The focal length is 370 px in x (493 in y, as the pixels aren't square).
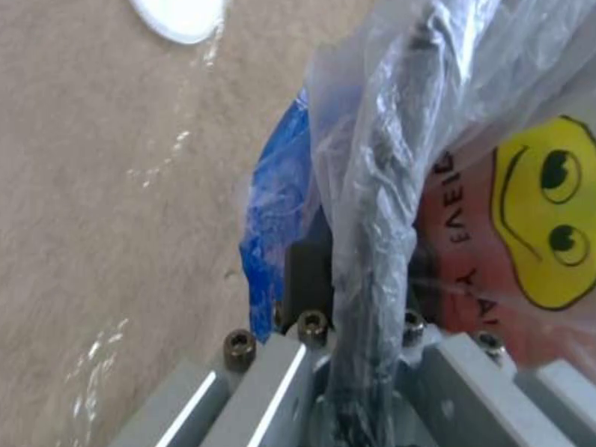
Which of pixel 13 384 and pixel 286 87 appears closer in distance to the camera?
pixel 13 384

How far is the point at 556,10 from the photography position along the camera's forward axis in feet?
0.379

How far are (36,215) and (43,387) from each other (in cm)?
11.1

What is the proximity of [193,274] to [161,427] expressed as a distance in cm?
33.2

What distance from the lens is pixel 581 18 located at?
0.121 meters

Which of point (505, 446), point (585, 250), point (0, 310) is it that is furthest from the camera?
point (0, 310)

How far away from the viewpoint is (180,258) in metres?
0.380

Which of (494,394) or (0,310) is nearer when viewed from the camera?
(494,394)

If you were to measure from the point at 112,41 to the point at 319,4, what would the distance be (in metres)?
0.265

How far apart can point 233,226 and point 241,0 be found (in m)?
0.195

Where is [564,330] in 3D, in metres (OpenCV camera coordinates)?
(0.145, 0.044, 0.195)

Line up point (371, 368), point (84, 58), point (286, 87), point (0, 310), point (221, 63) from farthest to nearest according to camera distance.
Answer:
point (286, 87) > point (221, 63) > point (84, 58) > point (0, 310) > point (371, 368)

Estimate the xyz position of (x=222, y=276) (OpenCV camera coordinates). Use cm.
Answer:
(-8.4, 4.4, 40.8)

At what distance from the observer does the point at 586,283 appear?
18.8 centimetres

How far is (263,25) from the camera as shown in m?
0.440

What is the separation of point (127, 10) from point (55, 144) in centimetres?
11.6

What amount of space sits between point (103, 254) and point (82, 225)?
2.6cm

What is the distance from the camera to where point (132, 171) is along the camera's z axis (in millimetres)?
354

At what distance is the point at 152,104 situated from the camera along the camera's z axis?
365 millimetres

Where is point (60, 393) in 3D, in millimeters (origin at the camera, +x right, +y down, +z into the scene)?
(-209, 112, 319)

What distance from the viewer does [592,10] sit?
0.419ft

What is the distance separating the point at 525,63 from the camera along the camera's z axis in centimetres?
12.2

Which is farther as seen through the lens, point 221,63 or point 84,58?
point 221,63
